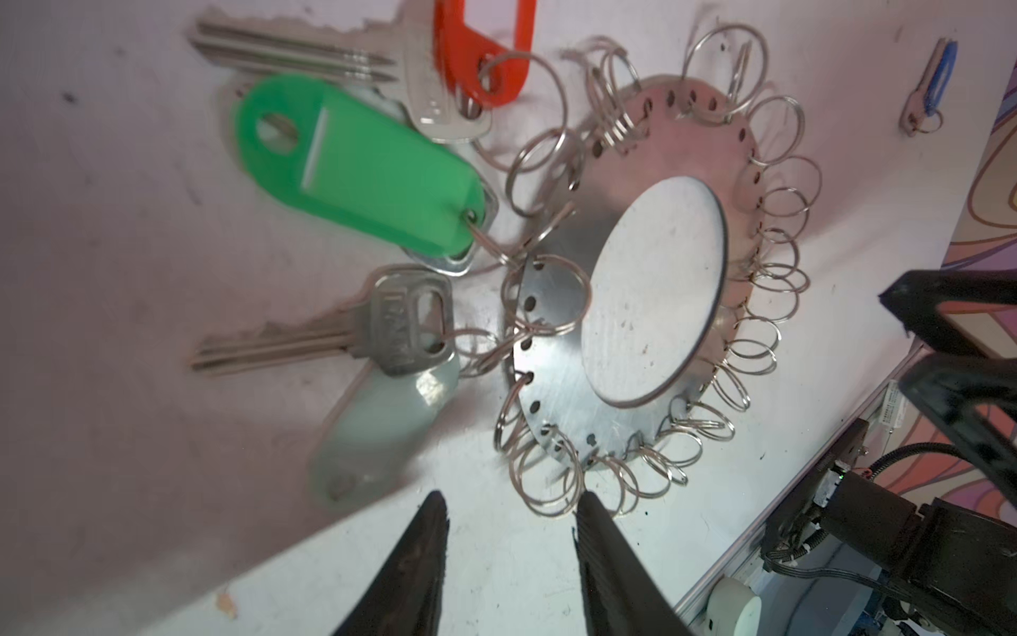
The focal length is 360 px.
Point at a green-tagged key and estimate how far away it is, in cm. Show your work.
Pixel: (358, 165)
Opposite edges: (341, 225), (385, 111)
Apparent span = √((385 − 341)² + (225 − 111)²) = 122 px
Actual span ≈ 2.3 cm
Distance = focal length × actual span ÷ apparent span = 360 × 2.3 ÷ 122 = 6.8 cm
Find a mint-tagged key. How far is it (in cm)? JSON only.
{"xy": [379, 424], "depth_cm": 9.3}
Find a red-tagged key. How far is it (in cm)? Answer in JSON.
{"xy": [483, 49], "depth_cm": 7.7}
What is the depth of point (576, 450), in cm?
13.7
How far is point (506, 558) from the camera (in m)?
0.138
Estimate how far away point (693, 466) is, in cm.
20.6
